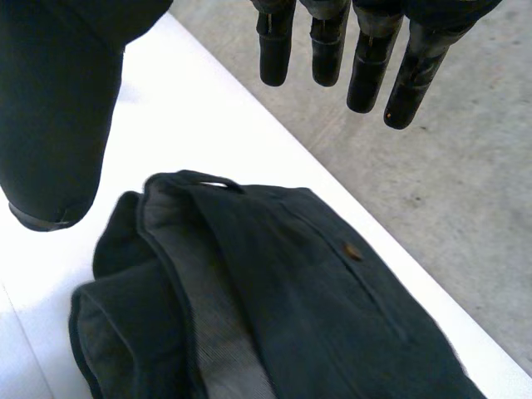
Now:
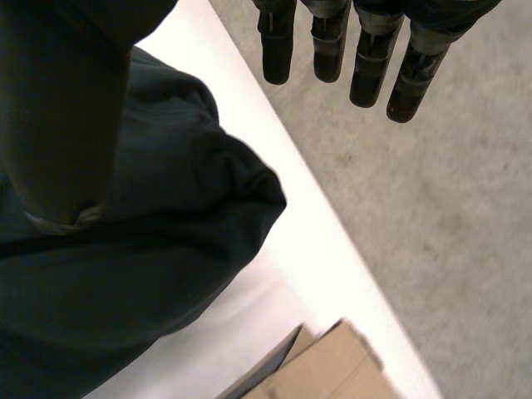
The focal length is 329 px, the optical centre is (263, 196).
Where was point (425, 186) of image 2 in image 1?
[516, 216]
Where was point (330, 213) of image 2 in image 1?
[412, 261]
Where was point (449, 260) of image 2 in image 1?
out of view
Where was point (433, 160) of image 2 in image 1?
[519, 186]
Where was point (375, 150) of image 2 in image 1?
[446, 186]
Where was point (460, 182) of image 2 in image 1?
out of view
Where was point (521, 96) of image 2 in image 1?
out of view
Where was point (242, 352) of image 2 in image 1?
out of view
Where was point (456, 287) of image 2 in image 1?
out of view
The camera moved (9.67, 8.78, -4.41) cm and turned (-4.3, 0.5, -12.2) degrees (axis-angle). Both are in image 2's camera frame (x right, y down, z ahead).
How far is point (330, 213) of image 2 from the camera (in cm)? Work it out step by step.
In image 1: (412, 261)
Lens distortion: small
With the camera's turn undone = (412, 261) rotated by (4.3, -0.5, 12.2) degrees = (392, 265)
Shift in x = 392 - 330 = 62 px
Pixels from centre = 392 - 263 = 129 px
Depth = (focal length * move right - pixels from centre * move ahead) / shift = (329 * 9.67 - 129 * (-4.41)) / 62 = (3181.43 - (-568.89)) / 62 = 3750.32 / 62 = 60.5 cm
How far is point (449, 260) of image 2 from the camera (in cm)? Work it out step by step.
In image 1: out of view, so can't triangulate
Depth ~ 51.9 cm
